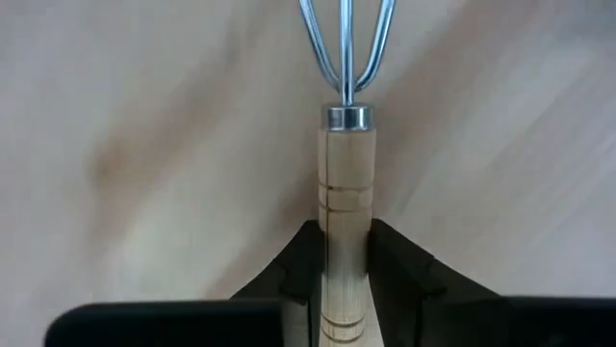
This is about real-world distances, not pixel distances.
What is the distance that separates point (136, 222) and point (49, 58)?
0.172 ft

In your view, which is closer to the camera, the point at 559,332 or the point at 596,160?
the point at 559,332

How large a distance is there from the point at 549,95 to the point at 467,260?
62mm

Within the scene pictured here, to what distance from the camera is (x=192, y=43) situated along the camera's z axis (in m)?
0.088

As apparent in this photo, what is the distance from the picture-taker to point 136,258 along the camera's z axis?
0.339 ft

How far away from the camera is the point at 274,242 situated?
10.6 cm

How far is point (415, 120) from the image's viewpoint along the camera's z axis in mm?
98

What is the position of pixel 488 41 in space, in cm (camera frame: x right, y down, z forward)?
(5.4, -4.1, 9.4)

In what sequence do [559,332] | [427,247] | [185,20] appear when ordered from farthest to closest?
[427,247]
[185,20]
[559,332]

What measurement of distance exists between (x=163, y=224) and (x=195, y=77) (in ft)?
0.156

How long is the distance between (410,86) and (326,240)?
5.4cm

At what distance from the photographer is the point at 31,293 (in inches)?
4.11

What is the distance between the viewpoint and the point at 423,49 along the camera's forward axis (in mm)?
93

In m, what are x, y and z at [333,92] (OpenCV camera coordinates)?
(0.007, -0.026, 0.095)

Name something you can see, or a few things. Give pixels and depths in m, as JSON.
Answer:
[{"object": "wooden-handled hand fork", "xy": [344, 145], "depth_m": 0.084}]

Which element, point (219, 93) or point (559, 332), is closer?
point (559, 332)

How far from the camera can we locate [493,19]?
0.092 meters

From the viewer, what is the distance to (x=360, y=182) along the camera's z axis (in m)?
0.087
